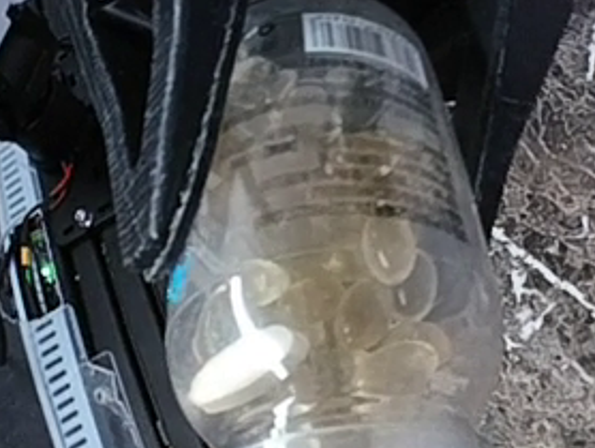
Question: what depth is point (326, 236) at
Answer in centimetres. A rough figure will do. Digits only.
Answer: 9

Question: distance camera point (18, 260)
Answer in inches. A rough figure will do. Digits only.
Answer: 22

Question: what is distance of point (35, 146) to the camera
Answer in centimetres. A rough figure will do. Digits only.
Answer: 56

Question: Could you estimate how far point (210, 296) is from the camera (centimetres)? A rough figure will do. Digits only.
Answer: 10

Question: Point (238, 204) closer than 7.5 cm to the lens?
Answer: No

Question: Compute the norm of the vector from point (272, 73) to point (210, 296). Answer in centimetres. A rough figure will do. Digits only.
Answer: 4

